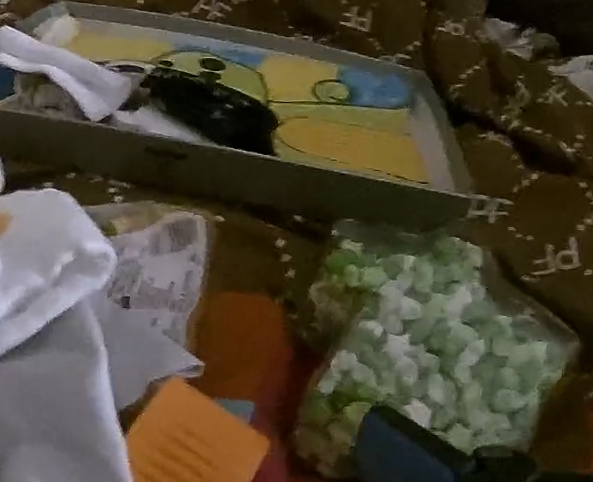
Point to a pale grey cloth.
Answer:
[47,430]

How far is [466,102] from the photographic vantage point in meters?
0.628

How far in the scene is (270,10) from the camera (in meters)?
0.645

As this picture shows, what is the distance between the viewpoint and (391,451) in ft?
0.356

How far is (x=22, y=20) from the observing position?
541mm

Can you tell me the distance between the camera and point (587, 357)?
1.236 feet
